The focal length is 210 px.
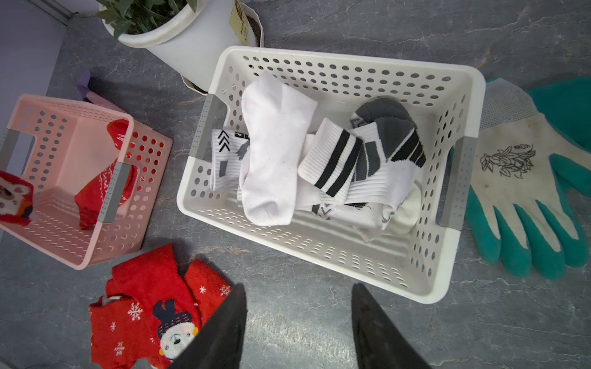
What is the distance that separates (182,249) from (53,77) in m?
0.530

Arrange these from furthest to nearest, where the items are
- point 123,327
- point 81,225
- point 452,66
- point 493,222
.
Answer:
point 81,225 > point 123,327 > point 493,222 > point 452,66

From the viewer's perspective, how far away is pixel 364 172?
23.7 centimetres

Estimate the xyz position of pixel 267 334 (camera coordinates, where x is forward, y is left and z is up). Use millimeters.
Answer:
(284, 41, -199)

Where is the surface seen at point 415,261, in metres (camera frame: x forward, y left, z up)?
(0.222, -0.128, -0.082)

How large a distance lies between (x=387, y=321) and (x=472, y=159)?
17.5cm

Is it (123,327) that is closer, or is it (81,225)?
(123,327)

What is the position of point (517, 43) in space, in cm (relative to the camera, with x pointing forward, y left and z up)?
(26.2, -28.1, 16.1)

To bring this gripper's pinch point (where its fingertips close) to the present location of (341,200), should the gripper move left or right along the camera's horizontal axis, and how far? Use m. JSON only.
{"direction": "right", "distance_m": 0.050}

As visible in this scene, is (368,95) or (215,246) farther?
(215,246)

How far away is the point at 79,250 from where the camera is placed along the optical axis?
0.317 metres

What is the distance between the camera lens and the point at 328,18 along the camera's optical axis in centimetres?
33.3

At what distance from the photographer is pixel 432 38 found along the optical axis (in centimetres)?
28.9

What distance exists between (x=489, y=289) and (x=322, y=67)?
30.5 cm

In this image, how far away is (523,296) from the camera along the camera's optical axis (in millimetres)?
224

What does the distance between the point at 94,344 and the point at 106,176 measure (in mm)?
254

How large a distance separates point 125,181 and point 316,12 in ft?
1.254

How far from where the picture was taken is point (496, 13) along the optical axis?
273 millimetres

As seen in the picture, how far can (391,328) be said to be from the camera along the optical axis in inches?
2.76

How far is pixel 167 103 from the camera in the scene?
388 millimetres

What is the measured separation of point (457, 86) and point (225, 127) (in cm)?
27.8

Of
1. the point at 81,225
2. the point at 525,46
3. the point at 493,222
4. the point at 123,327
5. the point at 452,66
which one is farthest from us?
the point at 81,225

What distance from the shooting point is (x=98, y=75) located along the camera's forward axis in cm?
44.6

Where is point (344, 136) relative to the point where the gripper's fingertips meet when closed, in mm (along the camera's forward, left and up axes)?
(136, -53, 96)

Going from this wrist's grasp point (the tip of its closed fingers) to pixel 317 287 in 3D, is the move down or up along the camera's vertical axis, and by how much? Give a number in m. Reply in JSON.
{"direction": "down", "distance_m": 0.084}

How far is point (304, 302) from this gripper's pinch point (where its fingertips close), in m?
0.210
